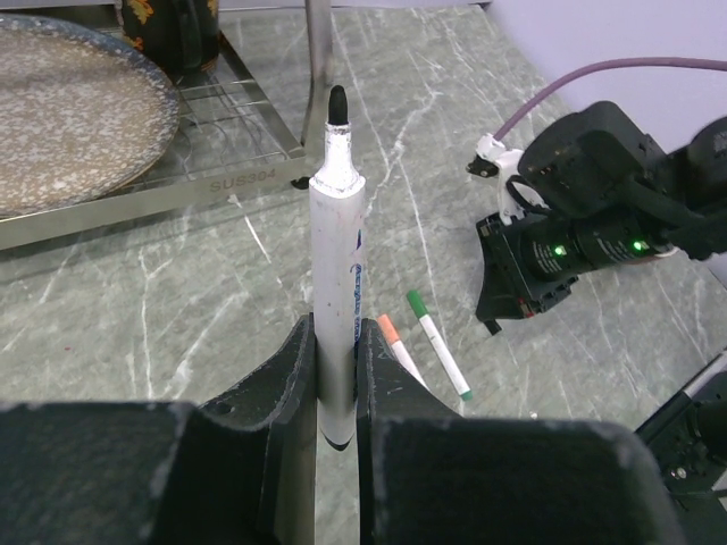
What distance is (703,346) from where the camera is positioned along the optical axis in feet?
1.885

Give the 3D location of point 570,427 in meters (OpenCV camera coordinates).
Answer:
(0.016, 0.012, 0.034)

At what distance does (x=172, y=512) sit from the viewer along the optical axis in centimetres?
3.9

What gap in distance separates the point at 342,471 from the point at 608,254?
275mm

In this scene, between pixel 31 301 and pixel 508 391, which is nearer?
pixel 31 301

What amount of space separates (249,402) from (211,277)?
363 millimetres

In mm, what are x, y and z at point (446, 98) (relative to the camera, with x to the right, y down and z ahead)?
(127, -265, 663)

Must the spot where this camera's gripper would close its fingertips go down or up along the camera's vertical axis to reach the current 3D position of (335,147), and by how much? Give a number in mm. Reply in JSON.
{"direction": "up", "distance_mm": 44}

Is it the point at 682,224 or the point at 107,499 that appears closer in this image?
the point at 107,499

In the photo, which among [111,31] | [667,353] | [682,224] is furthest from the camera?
[667,353]

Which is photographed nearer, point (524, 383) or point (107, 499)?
point (107, 499)

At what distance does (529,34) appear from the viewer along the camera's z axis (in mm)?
815

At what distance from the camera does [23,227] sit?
1.086ft

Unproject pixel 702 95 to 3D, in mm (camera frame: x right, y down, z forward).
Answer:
(490, -258, 633)

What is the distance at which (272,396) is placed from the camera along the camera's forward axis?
0.276 feet

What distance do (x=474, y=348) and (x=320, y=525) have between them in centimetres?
22.8

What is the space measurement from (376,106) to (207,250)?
319 mm

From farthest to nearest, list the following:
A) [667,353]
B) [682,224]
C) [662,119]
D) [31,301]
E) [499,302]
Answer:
[662,119]
[667,353]
[499,302]
[31,301]
[682,224]

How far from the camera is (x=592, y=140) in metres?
0.281

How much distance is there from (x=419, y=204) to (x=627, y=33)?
0.472 m

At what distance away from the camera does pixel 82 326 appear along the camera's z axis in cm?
36.8

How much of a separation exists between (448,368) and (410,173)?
0.255 meters

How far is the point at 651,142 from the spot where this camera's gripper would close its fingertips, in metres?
0.277

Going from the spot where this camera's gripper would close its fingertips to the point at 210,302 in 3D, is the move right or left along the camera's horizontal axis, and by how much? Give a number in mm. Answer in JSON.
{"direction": "left", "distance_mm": 134}

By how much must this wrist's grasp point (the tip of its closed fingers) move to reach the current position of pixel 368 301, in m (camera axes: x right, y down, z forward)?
(0.013, 0.009, 0.311)

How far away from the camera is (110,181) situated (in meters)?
0.373

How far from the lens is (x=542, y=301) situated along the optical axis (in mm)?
397
